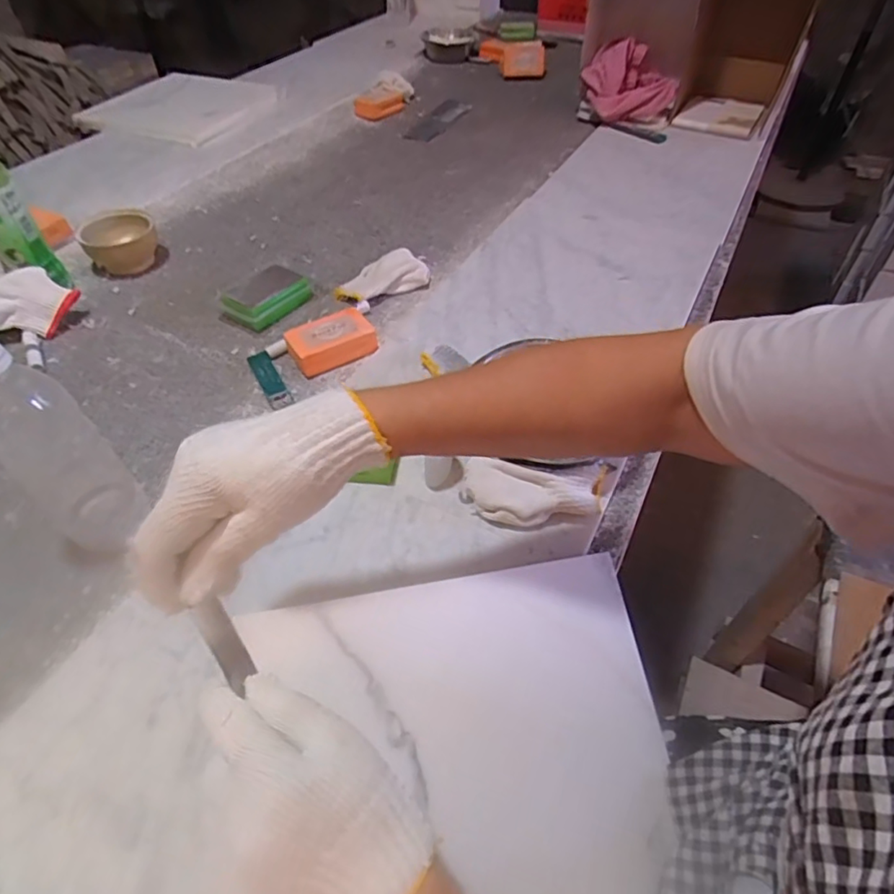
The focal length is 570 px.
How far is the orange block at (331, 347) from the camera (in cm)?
65.6
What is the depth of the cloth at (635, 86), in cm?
110.9
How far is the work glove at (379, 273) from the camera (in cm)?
74.5
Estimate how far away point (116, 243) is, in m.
0.761
